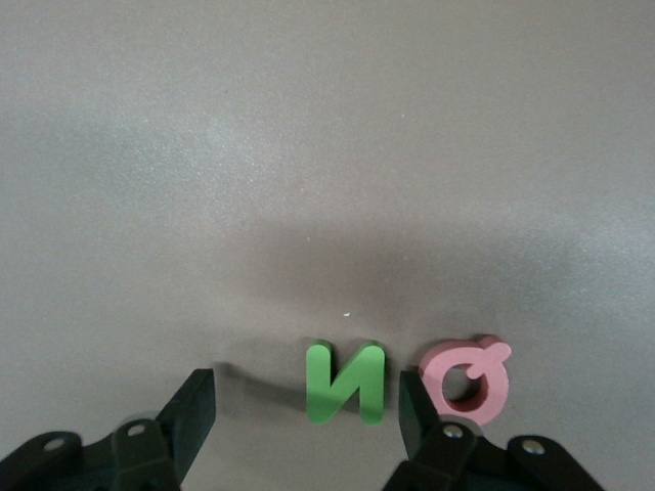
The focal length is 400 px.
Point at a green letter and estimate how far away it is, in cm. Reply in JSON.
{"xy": [362, 373], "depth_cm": 15.2}
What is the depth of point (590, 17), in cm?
14.4
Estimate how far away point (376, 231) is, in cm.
15.3
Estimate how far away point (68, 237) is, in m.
0.16
